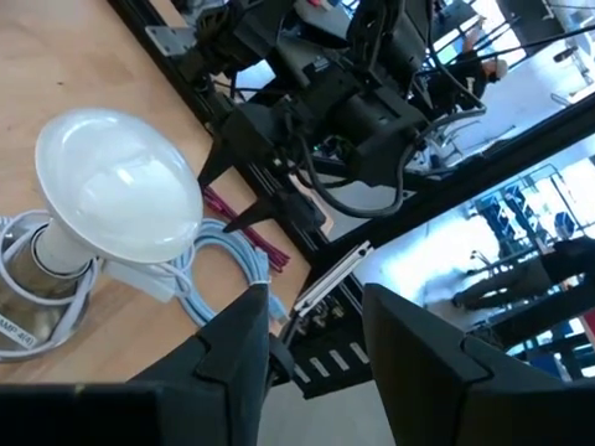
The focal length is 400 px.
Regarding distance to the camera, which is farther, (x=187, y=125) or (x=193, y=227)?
(x=187, y=125)

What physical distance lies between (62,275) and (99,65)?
35.2 centimetres

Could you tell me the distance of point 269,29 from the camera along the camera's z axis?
1.808ft

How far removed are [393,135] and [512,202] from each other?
180.99 inches

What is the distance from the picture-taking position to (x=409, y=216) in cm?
58.6

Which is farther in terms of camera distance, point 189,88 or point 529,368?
point 189,88

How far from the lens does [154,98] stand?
1.801 ft

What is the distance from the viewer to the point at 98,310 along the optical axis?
1.102ft

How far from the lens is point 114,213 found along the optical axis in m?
0.192

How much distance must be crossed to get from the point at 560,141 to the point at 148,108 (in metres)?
0.521

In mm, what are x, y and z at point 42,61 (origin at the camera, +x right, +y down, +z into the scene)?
(-277, -176, 420)

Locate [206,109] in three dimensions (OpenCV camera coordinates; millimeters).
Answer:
(-140, -173, 608)

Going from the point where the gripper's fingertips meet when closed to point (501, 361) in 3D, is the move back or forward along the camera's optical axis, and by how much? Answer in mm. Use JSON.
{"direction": "back", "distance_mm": 43}

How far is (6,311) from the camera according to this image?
26.2 cm

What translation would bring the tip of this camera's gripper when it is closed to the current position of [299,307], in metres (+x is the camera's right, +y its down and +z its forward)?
(-0.003, 0.102, 0.469)

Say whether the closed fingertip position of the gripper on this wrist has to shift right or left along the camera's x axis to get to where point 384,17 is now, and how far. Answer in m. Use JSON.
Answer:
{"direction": "right", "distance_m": 0.071}

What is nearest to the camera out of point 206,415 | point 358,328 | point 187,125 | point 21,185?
point 206,415

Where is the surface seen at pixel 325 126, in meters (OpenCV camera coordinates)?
(0.026, -0.093, 0.393)

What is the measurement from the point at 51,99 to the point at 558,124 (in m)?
0.576

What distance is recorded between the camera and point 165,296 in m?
0.311

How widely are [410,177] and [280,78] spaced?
463 millimetres

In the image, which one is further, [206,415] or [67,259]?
[67,259]

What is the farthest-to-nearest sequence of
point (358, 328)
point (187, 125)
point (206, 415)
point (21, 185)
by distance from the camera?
point (358, 328), point (187, 125), point (21, 185), point (206, 415)

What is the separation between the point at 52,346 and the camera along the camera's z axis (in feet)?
0.898

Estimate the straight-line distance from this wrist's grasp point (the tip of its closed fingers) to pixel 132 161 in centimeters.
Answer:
15.1

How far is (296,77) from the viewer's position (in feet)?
2.931

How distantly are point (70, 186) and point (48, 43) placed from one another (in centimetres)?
36.2
